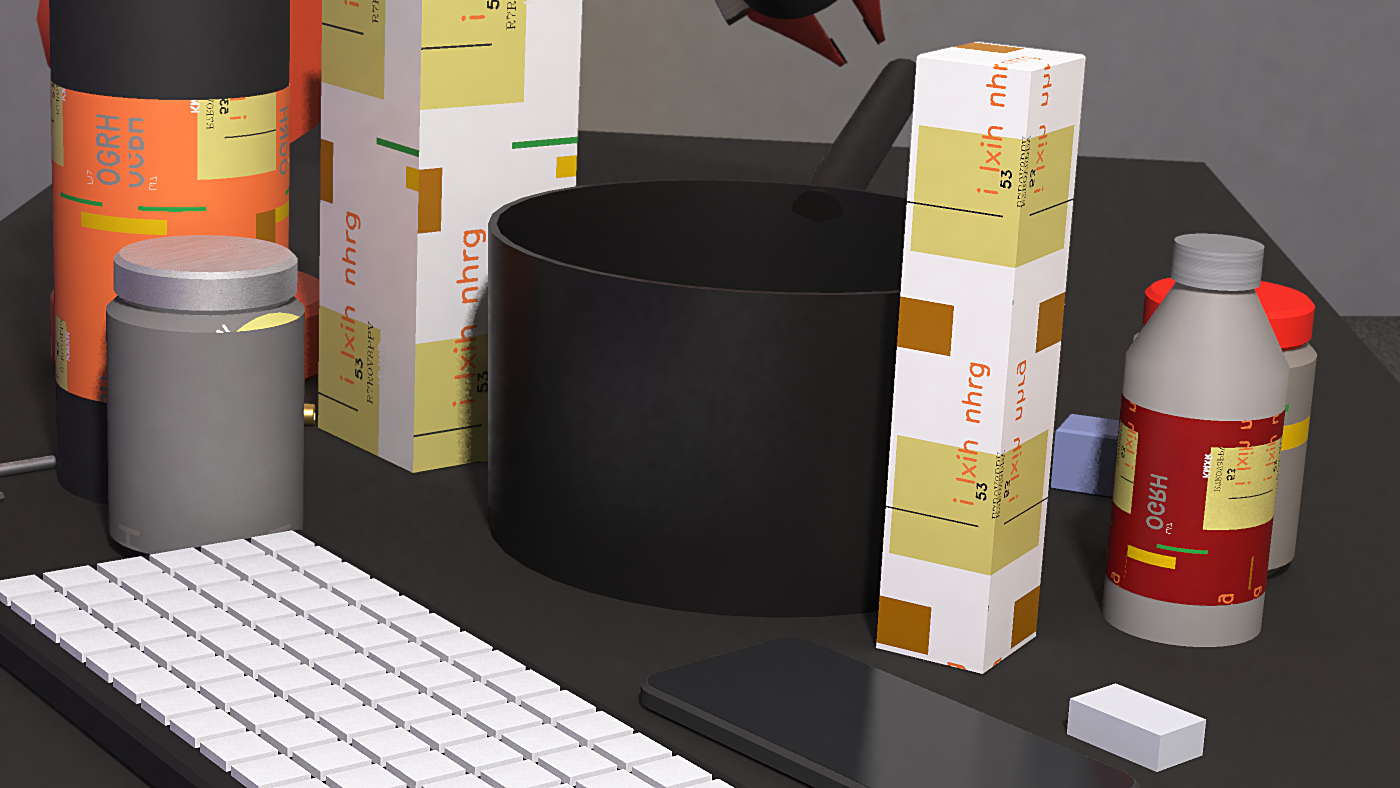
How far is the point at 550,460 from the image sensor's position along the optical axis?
3.047 ft

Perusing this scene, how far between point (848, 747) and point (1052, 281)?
17.5 centimetres

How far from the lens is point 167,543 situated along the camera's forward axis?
3.033 ft

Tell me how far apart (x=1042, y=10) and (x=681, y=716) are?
3.75 metres

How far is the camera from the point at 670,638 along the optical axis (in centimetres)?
88.9

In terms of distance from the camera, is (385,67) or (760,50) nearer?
(385,67)

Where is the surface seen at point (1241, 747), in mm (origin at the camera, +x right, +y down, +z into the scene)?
(168, 109, 821)

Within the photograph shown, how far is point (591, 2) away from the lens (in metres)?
4.30

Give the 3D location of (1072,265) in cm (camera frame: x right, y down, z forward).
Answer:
(20.9, -7.2, 148.7)

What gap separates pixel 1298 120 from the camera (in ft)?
15.02

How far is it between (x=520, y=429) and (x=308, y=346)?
251 millimetres

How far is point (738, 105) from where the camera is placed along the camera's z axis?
4.39m

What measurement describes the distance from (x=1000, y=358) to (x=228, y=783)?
0.28 metres

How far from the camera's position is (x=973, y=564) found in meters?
0.86

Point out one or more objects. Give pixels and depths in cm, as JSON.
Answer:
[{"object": "pot", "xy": [703, 385], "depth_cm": 89.1}, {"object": "block", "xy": [1136, 727], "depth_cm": 80.3}]

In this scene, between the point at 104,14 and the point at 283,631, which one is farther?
the point at 104,14

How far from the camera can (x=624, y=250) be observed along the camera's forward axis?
3.479ft
